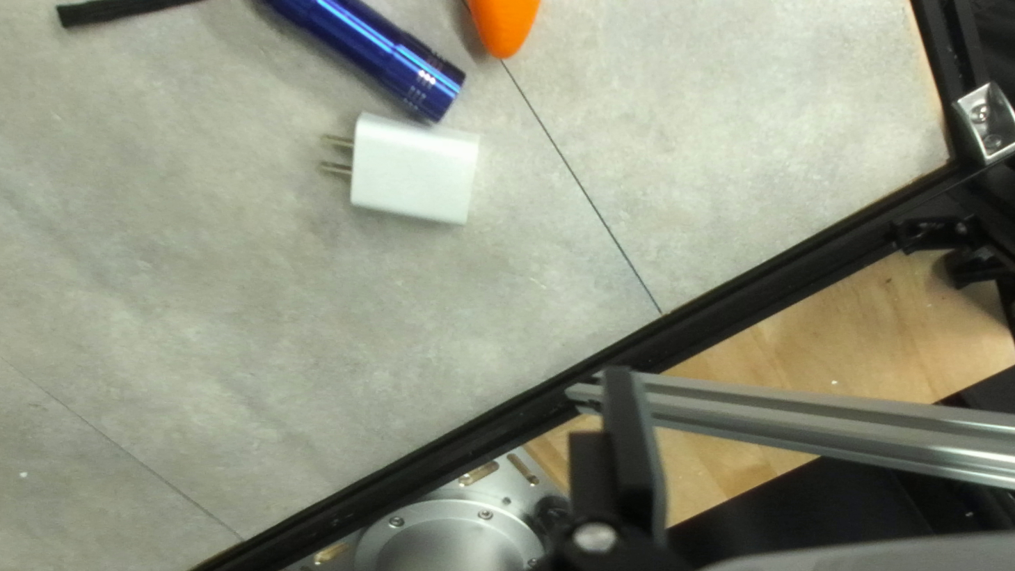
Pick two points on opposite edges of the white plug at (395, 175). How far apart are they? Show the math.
Physical span ≈ 3.8 cm
Opposite edges: (389, 211), (405, 123)
Span in pixels = sqrt((405 - 389)^2 + (211 - 123)^2) = 89 px
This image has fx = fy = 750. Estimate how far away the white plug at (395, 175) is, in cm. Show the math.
Depth = focal length * physical span / span in pixels = 750 * 3.8 / 89 = 32.0 cm
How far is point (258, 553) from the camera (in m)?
0.468
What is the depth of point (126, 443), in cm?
42.7
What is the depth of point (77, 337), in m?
0.387
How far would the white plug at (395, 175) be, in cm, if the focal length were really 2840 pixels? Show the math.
Depth = focal length * physical span / span in pixels = 2840 * 3.8 / 89 = 121.3 cm
